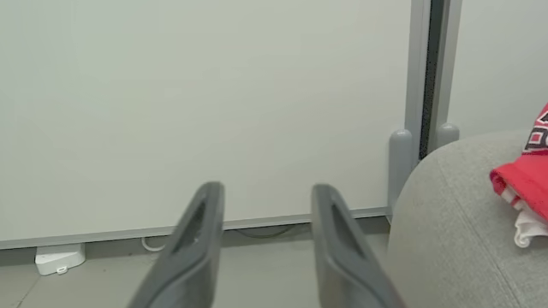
I'm checking: the surface at (2,228) further than 1700 millimeters from the camera?
a: No
b: Yes
-> a
Is the surface at (31,162) further away from the camera than the surface at (489,259)?
a: Yes
b: No
-> a
Tell me how far into the scene the surface at (338,154) sits, measured from the camera.
a: 358 millimeters
b: 758 millimeters
-> b
How far from the camera would you say the surface at (544,38) is?
a: 358 millimeters
b: 191 millimeters
c: 674 millimeters
d: 1266 millimeters
-> c
